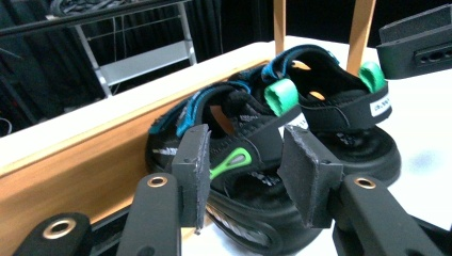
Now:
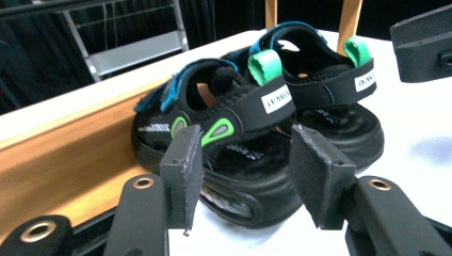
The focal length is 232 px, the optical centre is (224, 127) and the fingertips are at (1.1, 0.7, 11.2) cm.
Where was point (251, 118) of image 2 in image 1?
[268, 149]
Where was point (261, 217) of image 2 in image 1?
[279, 245]
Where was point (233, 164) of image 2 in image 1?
[250, 191]
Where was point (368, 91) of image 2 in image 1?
[383, 116]
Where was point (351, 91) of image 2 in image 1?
[366, 116]
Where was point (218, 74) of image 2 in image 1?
[231, 97]
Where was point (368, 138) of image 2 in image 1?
[384, 160]
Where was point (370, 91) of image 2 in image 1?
[385, 115]
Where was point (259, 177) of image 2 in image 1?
[276, 206]
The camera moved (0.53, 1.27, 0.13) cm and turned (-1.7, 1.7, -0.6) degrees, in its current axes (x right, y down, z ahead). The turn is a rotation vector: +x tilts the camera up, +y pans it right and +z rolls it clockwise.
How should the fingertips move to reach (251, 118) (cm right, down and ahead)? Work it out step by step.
Same point in image 1: (268, 149)
Lens distortion: small
Corrected for the turn = (268, 149) rotated by (1.7, -1.7, 0.6) degrees = (261, 142)
Parallax in y = 142 − 118 = 24 px
Pixels from centre = 142 − 127 = 15 px
Depth = (focal length × move down − pixels from centre × move ahead) ÷ parallax = (232 × 1.27 − 15 × 0.13) ÷ 24 = (294.64 − 1.95) ÷ 24 = 292.69 ÷ 24 = 12.2 cm
Right of the camera = (x − centre x) × depth ÷ focal length = (251 − 224) × 12.2 ÷ 232 = 1.4 cm
Down from the camera = (y − centre y) × depth ÷ focal length = (118 − 127) × 12.2 ÷ 232 = -0.5 cm
From the fingertips = (right, down, depth) − fingertips = (1.4, -0.5, 12.2) − (1.1, 0.7, 11.2) = (0.3, -1.2, 1.0) cm
Would closing now pinch that exact spot? maybe
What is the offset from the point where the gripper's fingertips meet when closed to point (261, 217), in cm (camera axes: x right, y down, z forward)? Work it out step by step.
Same point in image 1: (279, 245)
Lens distortion: small, but there's too little parallax to triangulate reliably
Depth ≈ 13.0 cm
Right of the camera = (x − centre x) × depth ÷ focal length = (261 − 224) × 13.0 ÷ 232 = 2.1 cm
Down from the camera = (y − centre y) × depth ÷ focal length = (217 − 127) × 13.0 ÷ 232 = 5.0 cm
From the fingertips = (right, down, depth) − fingertips = (2.1, 5.0, 13.0) − (1.1, 0.7, 11.2) = (1.0, 4.3, 1.8) cm
Would closing now pinch that exact spot? no
